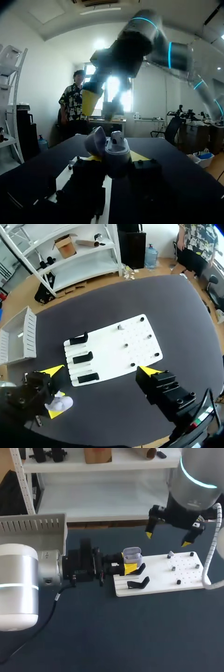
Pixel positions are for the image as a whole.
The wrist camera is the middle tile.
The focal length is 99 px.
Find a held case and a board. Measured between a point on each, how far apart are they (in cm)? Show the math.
Held case: pixel (61, 402), depth ≈ 11.7 cm
Board: pixel (119, 346), depth ≈ 29.5 cm
Offset across the image ≈ 13.3 cm
Depth offset = 29.5 - 11.7 = 17.8 cm
Distance = sqrt(offset across the image^2 + depth offset^2) = sqrt(13.3^2 + 17.8^2) = 22.2 cm
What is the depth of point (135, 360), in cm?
27.3
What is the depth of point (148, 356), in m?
0.269
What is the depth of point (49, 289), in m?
1.271
